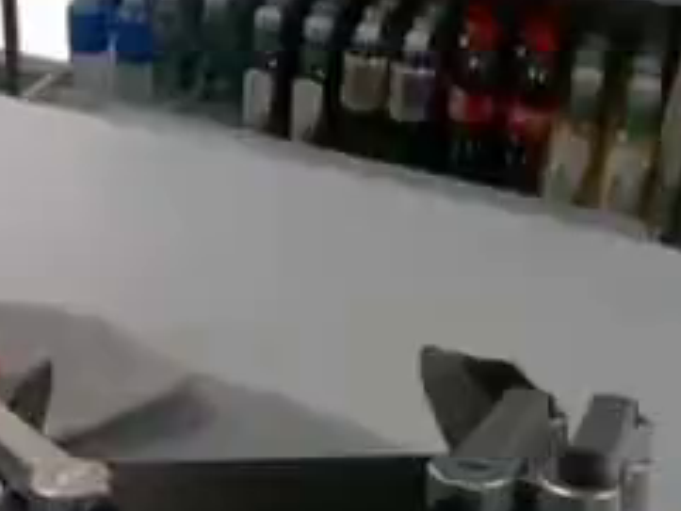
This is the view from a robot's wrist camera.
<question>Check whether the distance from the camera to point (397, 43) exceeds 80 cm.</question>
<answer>Yes</answer>
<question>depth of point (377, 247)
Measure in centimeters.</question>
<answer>Estimated at 46 cm.</answer>
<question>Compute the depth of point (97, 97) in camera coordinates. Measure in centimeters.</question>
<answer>That's 142 cm.</answer>
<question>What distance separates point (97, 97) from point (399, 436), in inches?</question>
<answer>I get 46 in.</answer>
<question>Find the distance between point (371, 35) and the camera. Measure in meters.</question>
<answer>About 1.27 m.</answer>
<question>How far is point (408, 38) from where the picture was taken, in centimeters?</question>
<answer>126 cm.</answer>
